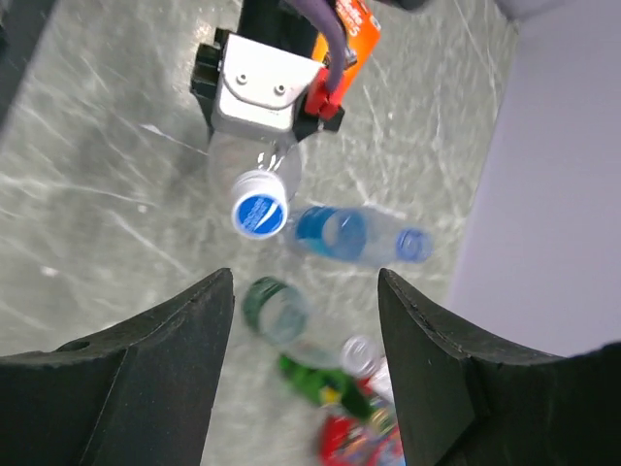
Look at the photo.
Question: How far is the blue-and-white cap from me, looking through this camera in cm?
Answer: 20.1 cm or so.

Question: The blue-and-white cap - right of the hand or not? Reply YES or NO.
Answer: NO

